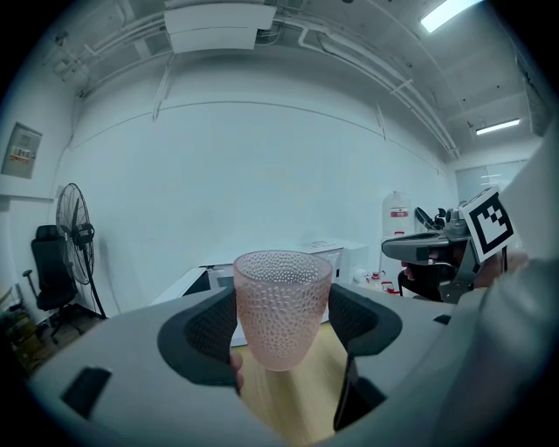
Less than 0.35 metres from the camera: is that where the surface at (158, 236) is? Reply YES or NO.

NO

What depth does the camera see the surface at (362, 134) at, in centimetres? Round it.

That's 125 centimetres.

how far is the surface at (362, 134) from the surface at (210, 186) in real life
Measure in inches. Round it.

Somewhere around 68 inches.

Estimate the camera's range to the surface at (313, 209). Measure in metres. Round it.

1.09 metres, roughly.

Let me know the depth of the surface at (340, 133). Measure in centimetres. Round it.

Its depth is about 116 centimetres.

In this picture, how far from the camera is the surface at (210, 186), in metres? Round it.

Roughly 0.88 metres from the viewpoint.

